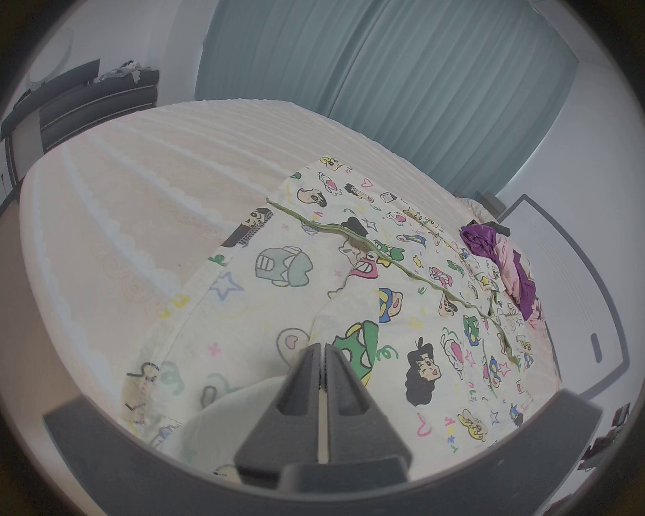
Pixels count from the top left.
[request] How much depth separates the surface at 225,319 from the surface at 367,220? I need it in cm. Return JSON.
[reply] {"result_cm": 14.7}
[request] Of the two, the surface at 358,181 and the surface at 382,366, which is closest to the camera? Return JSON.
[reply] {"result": "surface at 382,366"}
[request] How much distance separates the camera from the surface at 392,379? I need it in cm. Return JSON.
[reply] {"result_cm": 11.2}
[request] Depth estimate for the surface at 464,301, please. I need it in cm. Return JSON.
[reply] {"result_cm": 21.9}
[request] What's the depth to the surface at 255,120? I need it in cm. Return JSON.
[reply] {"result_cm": 40.6}
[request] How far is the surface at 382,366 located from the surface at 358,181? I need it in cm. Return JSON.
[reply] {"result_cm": 32.2}
